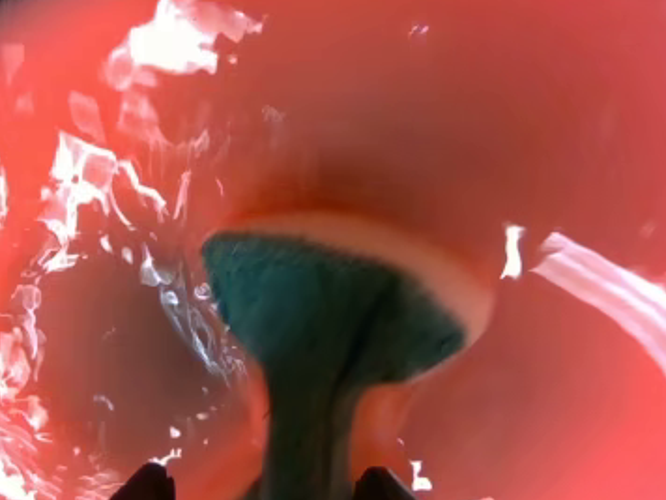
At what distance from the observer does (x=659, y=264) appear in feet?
0.388

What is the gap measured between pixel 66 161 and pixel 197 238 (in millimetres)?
30

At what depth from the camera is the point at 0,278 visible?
0.393ft

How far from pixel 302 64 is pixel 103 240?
0.170ft

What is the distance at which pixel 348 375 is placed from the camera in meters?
0.103

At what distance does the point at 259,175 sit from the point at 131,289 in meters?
0.035

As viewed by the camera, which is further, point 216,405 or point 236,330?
point 216,405

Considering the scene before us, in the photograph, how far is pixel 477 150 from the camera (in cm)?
11.5

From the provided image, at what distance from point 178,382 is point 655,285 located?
0.094 meters

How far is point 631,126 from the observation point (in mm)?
114

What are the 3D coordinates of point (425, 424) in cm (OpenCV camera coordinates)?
(1.8, 3.5, 12.5)

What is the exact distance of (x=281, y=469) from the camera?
0.104 meters

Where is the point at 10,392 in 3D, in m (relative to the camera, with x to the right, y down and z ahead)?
(-0.071, 0.031, 0.125)

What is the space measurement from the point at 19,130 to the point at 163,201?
0.032m

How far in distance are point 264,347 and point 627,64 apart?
0.260 ft

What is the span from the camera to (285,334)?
10.1 cm

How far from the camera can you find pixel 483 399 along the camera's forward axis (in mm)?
123

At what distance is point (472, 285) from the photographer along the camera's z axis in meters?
0.119

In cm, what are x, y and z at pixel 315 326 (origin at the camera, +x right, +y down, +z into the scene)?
(-0.3, 1.3, 10.0)
